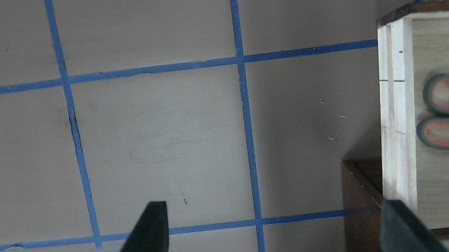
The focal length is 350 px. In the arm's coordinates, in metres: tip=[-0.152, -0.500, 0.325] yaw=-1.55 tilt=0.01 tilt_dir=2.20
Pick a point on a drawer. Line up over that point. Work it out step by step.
Drawer: at (395, 90)
Spot straight below the gripper: (256, 122)
Error right in the image ≈ 0.136 m
Error up in the image ≈ 0.052 m
Image right, in the arm's axes = (cos(yaw), sin(yaw)) = (cos(-1.55), sin(-1.55)) = (0.021, -1.000)
Image up, in the arm's axes = (-sin(yaw), cos(yaw)) = (1.000, 0.021)
Move = error right × image right + error up × image up = 0.136 × (0.021, -1.000) + 0.052 × (1.000, 0.021) = (0.055, -0.135) m
New position = tip + move = (-0.152, -0.500) + (0.055, -0.135) = (-0.097, -0.635) m
Distance to move = √(0.055² + (-0.135)²) = 0.146 m
Already lined up (within 0.02 m)? 0.146 ≥ 0.02, so no
